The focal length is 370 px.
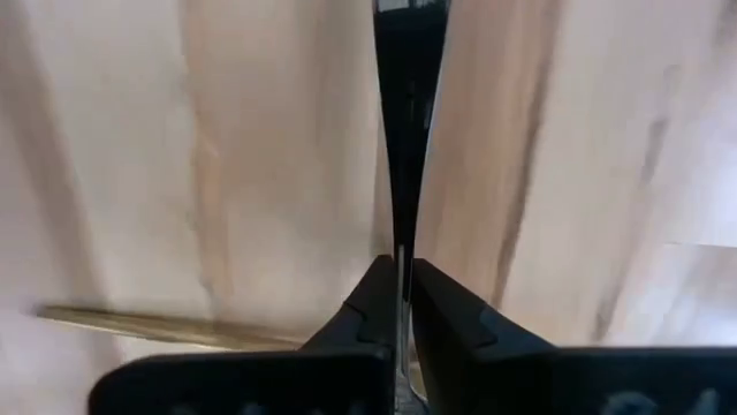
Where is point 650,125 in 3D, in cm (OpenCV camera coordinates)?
(7.1, -2.1, 9.5)

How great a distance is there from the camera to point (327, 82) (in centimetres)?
9.1

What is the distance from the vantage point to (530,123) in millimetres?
95

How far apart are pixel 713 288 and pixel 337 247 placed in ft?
0.391

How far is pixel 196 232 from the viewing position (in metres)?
0.110

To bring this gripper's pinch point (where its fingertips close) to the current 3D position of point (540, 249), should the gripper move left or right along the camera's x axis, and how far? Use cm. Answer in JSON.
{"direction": "right", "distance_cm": 3.9}

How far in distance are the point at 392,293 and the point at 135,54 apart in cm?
8.4

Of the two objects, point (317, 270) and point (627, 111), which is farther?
point (317, 270)

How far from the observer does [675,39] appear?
8.6 cm

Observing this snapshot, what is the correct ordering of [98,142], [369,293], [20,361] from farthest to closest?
[20,361] → [98,142] → [369,293]

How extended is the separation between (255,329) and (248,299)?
0.013 meters

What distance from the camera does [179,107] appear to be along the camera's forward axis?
9.4 centimetres

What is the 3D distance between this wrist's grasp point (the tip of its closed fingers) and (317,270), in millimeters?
29

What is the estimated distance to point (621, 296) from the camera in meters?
0.118

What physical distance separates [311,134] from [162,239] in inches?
2.25

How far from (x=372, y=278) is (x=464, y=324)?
0.027 meters

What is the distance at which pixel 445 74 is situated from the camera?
0.293ft

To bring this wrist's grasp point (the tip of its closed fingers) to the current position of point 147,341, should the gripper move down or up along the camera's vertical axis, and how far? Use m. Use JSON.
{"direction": "down", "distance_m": 0.028}

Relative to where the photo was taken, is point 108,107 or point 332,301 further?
point 332,301

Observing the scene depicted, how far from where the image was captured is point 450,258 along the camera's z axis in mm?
113

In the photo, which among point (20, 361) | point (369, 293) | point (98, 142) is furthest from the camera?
point (20, 361)

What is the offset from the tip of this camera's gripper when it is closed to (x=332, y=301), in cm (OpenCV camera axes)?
(-2.4, 1.2, 1.1)

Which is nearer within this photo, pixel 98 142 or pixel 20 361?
pixel 98 142

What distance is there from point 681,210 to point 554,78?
5.6 centimetres

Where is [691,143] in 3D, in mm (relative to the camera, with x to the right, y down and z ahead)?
(83, -17, 97)

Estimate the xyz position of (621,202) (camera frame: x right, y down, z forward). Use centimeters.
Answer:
(6.9, -0.2, 10.4)

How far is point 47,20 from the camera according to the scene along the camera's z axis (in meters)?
0.086
